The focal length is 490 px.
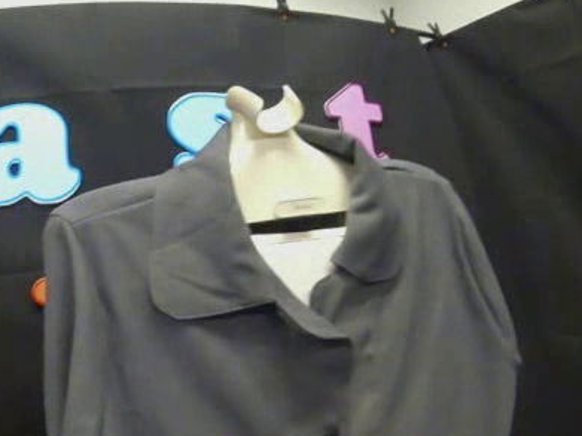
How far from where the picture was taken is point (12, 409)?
0.80m

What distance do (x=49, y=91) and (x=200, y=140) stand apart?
36.9cm

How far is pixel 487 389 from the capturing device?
471 mm

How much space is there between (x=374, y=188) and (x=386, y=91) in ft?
3.59

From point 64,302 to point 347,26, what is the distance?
141.7cm

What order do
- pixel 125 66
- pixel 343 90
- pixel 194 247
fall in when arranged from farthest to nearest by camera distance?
pixel 343 90 → pixel 125 66 → pixel 194 247

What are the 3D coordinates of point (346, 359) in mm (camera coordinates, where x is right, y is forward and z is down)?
(54, 410, 135)

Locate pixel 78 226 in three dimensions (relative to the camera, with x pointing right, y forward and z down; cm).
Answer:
(-17.3, 37.2, 0.7)

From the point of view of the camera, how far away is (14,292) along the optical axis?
0.85 metres

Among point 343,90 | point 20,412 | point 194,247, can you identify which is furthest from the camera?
point 343,90

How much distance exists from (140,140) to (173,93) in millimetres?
173

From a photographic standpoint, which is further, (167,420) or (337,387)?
(337,387)

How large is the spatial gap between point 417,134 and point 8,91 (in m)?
1.14

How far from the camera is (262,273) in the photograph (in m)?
0.40

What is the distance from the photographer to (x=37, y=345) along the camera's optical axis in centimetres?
84.3

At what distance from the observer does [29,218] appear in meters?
0.89

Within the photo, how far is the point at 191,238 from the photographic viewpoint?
392mm

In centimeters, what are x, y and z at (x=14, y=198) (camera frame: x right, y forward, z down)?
(-56.4, 89.2, -5.7)

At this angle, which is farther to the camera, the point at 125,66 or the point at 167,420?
the point at 125,66

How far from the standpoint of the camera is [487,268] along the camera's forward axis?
1.664ft

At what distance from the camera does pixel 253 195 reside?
441mm

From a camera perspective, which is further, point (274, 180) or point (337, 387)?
point (274, 180)

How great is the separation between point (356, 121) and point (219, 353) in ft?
3.65
